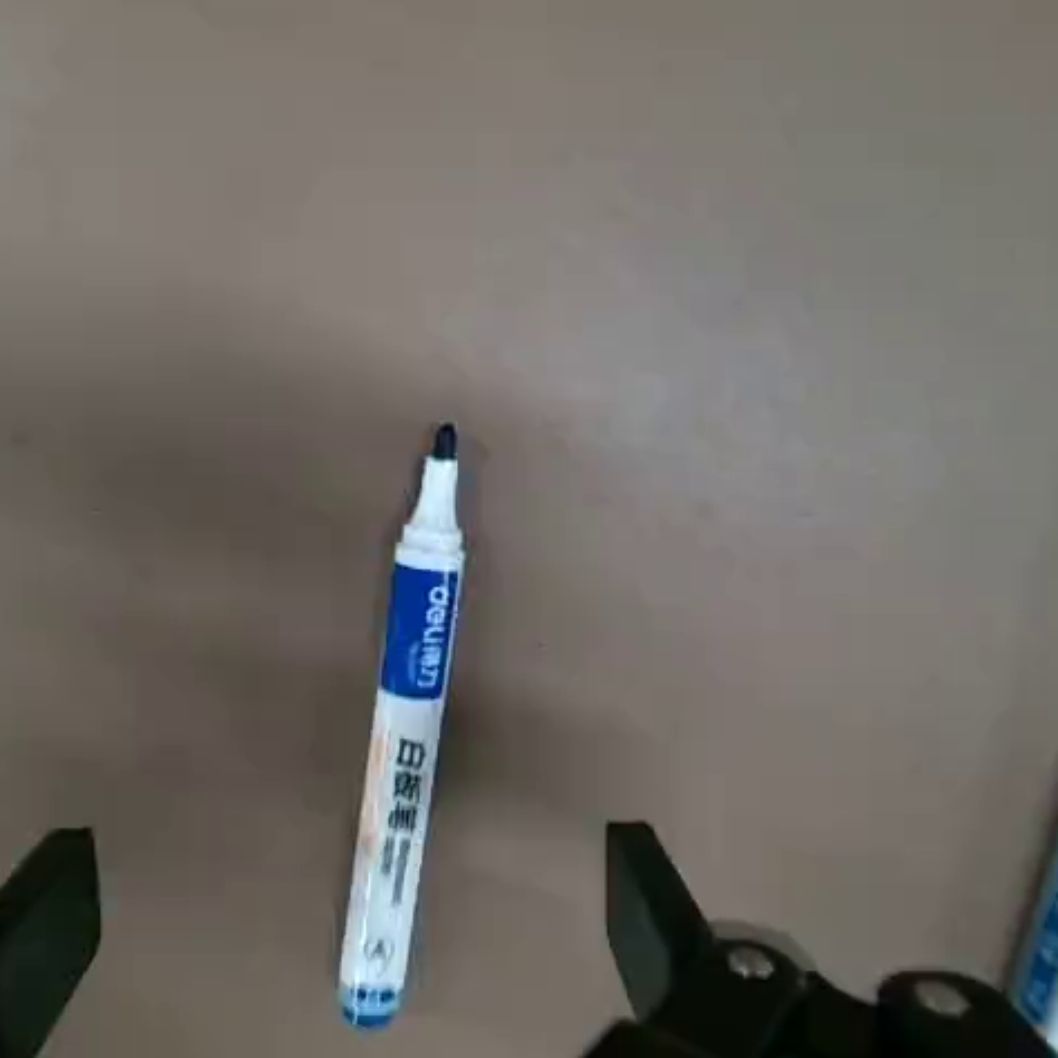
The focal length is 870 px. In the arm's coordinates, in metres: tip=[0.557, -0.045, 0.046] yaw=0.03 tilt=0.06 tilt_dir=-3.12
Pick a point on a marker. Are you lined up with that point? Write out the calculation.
Marker: pixel (405, 746)
Where the gripper would land: (377, 760)
Error right in the picture ≈ 0.006 m
Error up in the picture ≈ 0.003 m
Picture right, in the arm's axes = (cos(yaw), sin(yaw)) = (cos(0.03), sin(0.03)) = (1.000, 0.030)
Picture up, in the arm's axes = (-sin(yaw), cos(yaw)) = (-0.030, 1.000)
Move = error right × picture right + error up × picture up = 0.006 × (1.000, 0.030) + 0.003 × (-0.030, 1.000) = (0.006, 0.003) m
Target = tip + move = (0.557, -0.045) + (0.006, 0.003) = (0.563, -0.042) m
Distance to move = √(0.006² + 0.003²) = 0.007 m
Lined up (within 0.02 m)? 0.007 < 0.02, so yes
